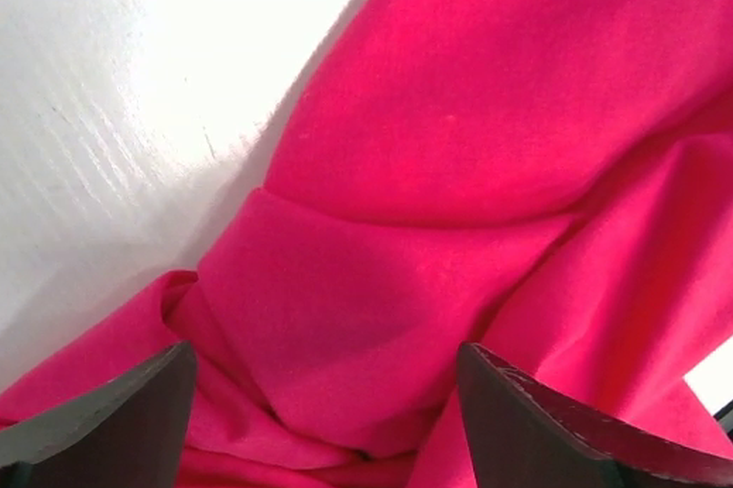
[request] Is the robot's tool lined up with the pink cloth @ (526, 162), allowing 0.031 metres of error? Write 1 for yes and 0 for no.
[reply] 0
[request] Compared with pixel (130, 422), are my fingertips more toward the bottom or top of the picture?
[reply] top
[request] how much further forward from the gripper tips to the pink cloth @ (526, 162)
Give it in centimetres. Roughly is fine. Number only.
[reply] 5
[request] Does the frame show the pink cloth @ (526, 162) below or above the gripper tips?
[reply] above
